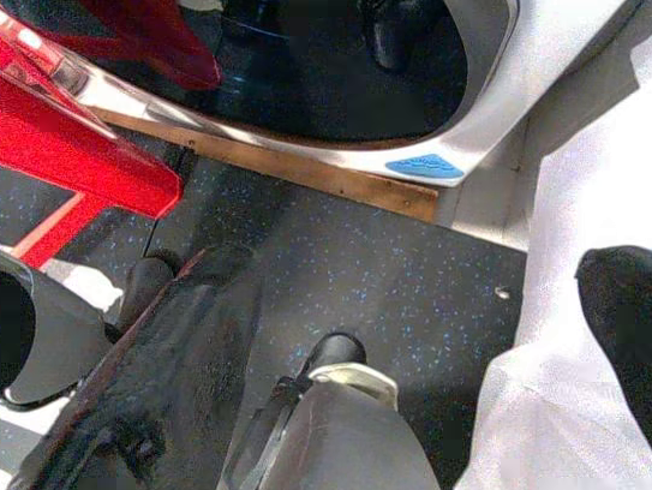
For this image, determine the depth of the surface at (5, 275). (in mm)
around 304 millimetres
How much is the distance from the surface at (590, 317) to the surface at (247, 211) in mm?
around 577 millimetres
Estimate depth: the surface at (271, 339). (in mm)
around 631 millimetres
